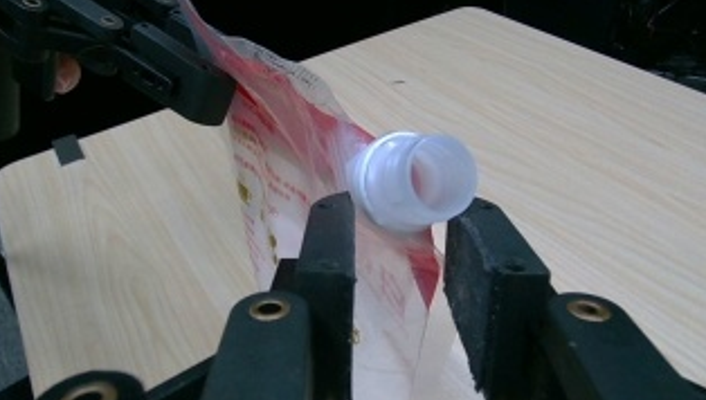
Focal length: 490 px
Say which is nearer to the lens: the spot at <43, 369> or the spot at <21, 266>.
the spot at <43, 369>

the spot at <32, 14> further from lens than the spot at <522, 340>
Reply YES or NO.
YES

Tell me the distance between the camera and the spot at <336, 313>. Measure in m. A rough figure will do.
about 0.07 meters

